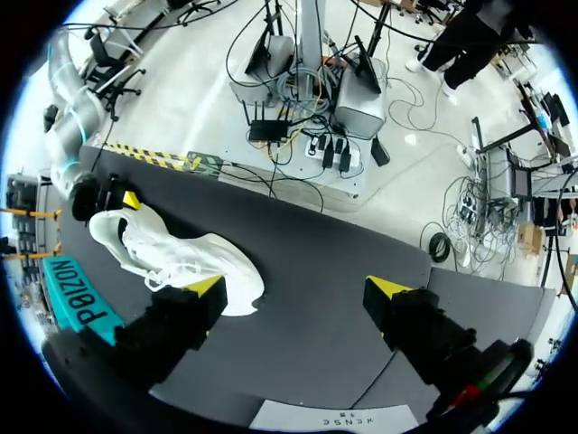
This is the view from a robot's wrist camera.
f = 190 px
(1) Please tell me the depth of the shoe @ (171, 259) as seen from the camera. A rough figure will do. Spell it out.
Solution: eighteen centimetres
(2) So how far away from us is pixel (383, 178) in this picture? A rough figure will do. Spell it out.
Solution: one hundred one centimetres
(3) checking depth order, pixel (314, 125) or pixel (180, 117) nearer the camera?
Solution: pixel (314, 125)
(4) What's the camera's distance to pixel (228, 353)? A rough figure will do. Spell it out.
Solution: twenty-six centimetres
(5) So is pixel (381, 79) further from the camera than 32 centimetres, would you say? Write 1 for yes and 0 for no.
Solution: 1
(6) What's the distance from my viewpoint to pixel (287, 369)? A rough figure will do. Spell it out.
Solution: twenty-five centimetres
